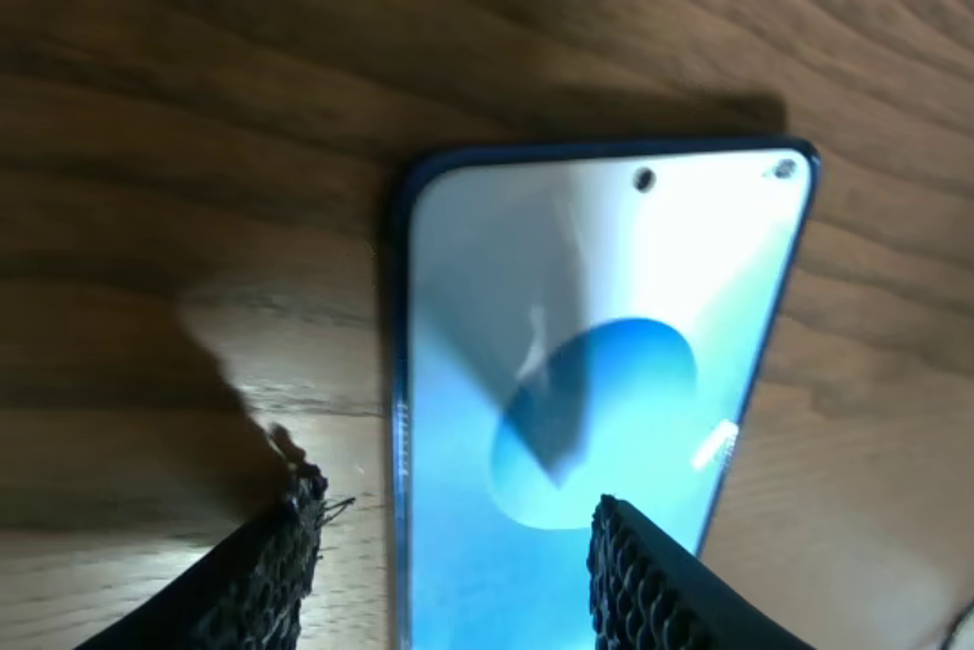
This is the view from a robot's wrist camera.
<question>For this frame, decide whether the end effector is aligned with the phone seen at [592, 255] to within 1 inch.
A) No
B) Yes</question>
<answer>A</answer>
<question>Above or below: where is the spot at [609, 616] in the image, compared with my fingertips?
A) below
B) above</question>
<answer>A</answer>
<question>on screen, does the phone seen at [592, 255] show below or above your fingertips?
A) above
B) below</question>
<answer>A</answer>
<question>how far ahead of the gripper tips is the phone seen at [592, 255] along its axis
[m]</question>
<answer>0.013 meters</answer>
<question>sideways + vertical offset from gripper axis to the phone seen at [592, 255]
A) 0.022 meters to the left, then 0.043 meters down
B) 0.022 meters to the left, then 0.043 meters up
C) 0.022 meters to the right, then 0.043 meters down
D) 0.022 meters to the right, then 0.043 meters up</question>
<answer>D</answer>
